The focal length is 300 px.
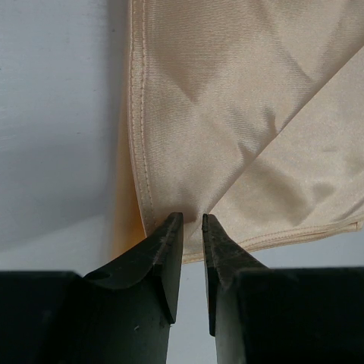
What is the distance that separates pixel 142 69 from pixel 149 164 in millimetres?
44

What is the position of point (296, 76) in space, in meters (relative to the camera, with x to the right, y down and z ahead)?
(0.064, -0.059, 0.163)

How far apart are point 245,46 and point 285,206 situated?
114mm

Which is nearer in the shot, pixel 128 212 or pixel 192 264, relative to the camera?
pixel 128 212

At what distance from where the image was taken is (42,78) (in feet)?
0.398

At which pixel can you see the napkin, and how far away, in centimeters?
[262, 99], 16.0 centimeters

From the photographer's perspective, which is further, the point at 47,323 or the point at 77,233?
the point at 77,233

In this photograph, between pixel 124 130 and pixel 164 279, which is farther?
pixel 124 130

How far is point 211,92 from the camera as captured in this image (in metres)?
0.146

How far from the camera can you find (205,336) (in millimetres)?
244

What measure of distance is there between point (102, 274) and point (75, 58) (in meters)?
0.090

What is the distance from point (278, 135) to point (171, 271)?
115 millimetres

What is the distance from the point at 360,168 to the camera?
223mm

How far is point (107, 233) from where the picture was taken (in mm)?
164

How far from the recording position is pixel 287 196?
20.2cm

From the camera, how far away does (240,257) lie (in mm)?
87

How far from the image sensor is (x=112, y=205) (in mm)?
158

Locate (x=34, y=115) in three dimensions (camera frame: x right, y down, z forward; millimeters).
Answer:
(-60, -27, 126)
